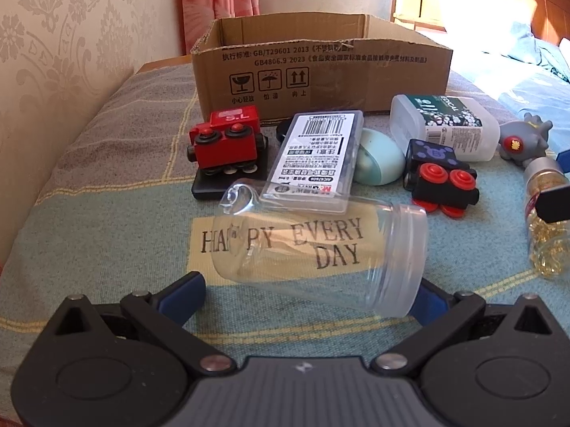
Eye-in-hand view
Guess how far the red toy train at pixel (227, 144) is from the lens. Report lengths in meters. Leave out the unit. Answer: 0.190
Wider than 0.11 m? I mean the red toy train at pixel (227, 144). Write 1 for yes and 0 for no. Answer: 0
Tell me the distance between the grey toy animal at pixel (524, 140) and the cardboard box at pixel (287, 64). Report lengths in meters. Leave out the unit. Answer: 0.218
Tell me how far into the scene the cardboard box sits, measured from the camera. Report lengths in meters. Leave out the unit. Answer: 0.231
